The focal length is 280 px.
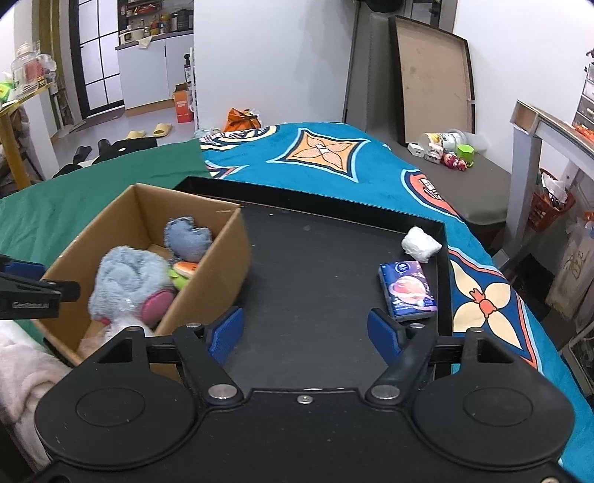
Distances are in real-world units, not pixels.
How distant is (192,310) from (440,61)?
3.146 feet

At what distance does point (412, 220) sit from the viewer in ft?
1.183

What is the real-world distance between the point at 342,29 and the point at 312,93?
18.21 inches

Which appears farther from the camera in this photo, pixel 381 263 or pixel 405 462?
pixel 381 263

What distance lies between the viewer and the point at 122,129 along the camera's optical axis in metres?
1.885

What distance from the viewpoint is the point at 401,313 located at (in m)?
0.266

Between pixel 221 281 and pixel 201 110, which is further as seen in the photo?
pixel 201 110

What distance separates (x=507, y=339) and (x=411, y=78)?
727 mm

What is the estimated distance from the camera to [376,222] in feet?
1.249

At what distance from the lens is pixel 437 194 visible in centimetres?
48.2

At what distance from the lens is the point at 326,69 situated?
1.425 meters

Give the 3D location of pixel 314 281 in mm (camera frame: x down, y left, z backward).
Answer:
(43, -10, -318)

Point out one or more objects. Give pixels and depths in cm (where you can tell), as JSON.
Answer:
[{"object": "white wad", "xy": [421, 243], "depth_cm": 32.6}, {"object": "black tray", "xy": [316, 252], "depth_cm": 34.9}, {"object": "blue tissue pack", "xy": [408, 289], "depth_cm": 28.5}, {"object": "teal patterned blanket", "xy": [333, 156], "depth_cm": 55.2}, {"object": "pink fluffy cloth", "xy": [19, 368]}]

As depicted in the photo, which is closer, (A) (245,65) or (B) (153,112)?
(A) (245,65)

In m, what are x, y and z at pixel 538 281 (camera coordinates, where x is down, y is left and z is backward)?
(0.104, -0.650, -0.563)

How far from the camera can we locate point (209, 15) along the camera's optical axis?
104.3 centimetres

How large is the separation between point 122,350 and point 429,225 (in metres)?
0.372

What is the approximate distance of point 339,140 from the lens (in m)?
0.607
